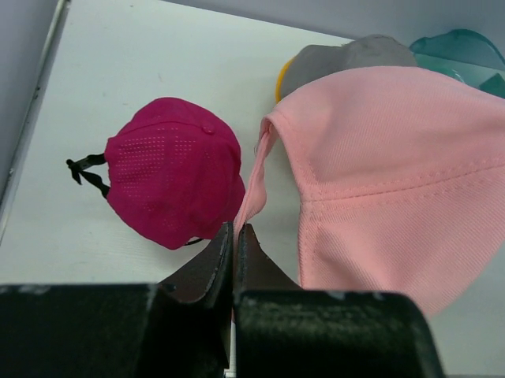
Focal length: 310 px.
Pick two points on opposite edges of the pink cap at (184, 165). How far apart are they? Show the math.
Physical size ~ 15.8 cm
Endpoints: (126, 221), (227, 125)
Size in the image = sqrt((227 - 126)**2 + (221 - 125)**2) = 139 px
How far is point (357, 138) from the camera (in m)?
0.15
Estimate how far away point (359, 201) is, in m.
0.15
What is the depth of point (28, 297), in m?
0.03
